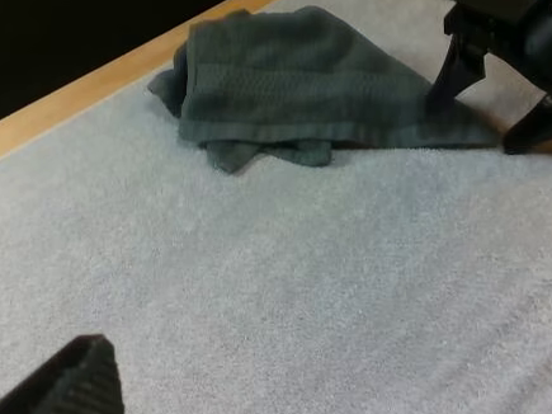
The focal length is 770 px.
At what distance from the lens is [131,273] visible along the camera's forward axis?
581mm

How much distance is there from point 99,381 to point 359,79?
59.9 cm

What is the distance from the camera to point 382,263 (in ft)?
1.84

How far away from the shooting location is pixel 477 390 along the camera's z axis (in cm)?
48.0

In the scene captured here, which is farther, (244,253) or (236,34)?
(236,34)

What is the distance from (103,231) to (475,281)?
28.8 centimetres

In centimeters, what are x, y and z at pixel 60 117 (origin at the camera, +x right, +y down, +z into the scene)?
(-20.2, -8.4, 73.6)

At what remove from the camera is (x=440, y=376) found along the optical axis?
49.0cm

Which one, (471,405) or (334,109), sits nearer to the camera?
(471,405)

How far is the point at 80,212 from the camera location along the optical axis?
63.5 centimetres

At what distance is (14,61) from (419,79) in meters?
0.45

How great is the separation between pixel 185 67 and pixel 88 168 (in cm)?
12.8

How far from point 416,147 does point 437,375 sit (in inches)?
8.79

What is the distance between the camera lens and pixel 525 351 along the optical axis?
496 mm

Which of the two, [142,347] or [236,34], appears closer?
[142,347]

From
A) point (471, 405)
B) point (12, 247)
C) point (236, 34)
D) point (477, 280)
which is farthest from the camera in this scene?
point (236, 34)

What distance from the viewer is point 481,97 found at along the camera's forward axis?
2.268 ft

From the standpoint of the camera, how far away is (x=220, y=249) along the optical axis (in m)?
0.59

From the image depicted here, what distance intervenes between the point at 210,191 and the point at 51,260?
0.438 feet

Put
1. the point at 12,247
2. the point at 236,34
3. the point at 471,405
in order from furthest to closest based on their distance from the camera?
the point at 236,34, the point at 12,247, the point at 471,405

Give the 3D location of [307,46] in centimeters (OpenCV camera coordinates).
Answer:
(3.0, -15.0, 71.9)

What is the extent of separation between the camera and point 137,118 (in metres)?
0.72

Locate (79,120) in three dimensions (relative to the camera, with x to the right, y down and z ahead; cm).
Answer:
(-18.2, -8.1, 72.5)
